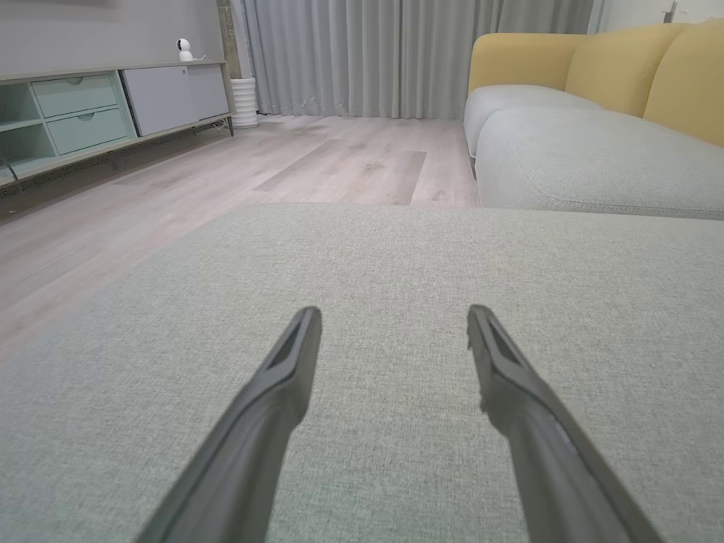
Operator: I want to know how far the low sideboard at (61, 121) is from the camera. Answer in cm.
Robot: 158.0 centimetres.
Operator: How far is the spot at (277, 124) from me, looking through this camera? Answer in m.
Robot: 3.222 metres.
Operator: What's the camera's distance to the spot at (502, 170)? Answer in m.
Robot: 0.881 metres.
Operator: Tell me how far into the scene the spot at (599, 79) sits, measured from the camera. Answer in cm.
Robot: 174.4 centimetres.
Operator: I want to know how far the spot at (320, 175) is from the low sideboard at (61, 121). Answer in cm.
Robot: 107.2 centimetres.
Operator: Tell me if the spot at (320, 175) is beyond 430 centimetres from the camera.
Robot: No.
